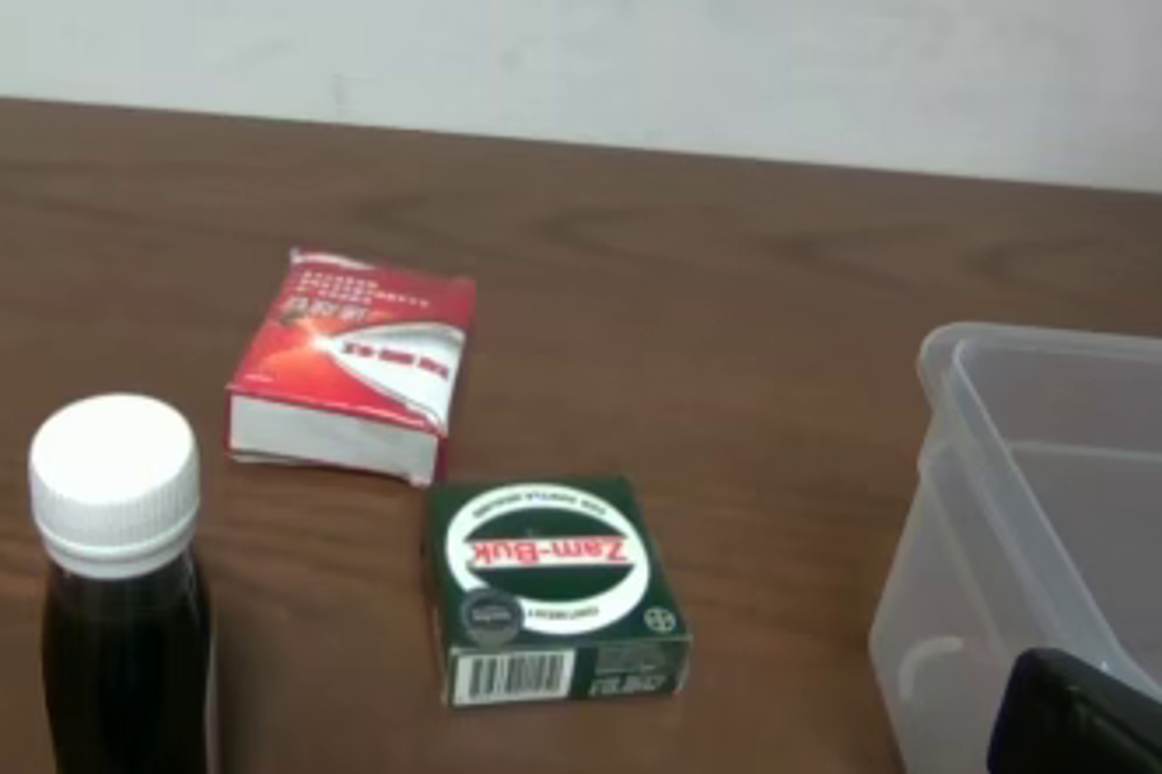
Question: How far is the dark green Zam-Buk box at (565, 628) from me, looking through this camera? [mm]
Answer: Somewhere near 290 mm.

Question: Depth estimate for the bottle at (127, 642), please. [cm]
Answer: That's 20.8 cm.

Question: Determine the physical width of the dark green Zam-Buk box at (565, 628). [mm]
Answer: My estimate is 63 mm.

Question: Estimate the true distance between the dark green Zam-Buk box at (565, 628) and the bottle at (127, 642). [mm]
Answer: I'd say 123 mm.

